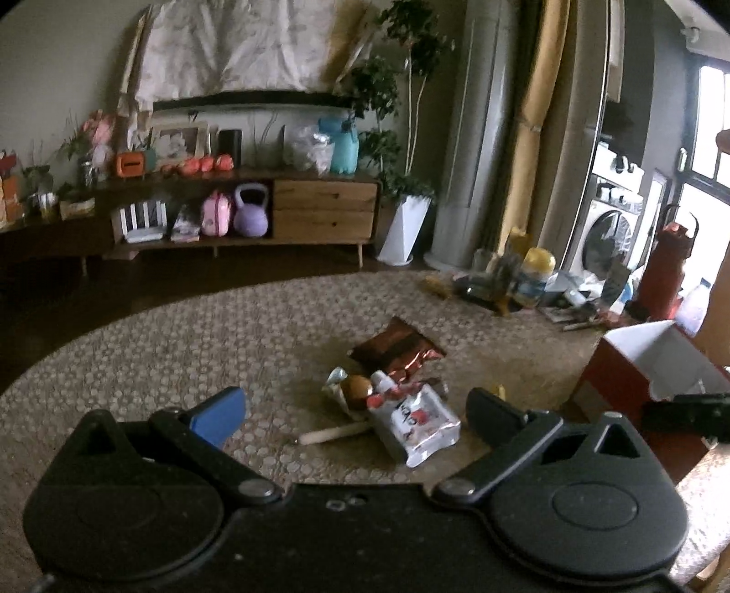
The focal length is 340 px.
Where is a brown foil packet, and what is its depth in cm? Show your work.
Pixel: (396, 347)
Endpoints: (380, 332), (414, 375)
Size in the image = sqrt((414 - 380)^2 + (375 - 332)^2) = 55 px
True size ≈ 6.5 cm
Distance from the camera = focal length * true size / size in the image = 340 * 6.5 / 55 = 40.2 cm
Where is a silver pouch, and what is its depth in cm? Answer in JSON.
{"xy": [418, 422], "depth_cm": 30.4}
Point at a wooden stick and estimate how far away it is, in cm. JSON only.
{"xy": [331, 434], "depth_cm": 31.1}
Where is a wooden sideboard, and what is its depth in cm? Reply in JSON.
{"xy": [320, 212], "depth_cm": 156.6}
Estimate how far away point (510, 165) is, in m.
1.460
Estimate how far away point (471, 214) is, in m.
1.667
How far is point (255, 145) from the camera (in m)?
1.624
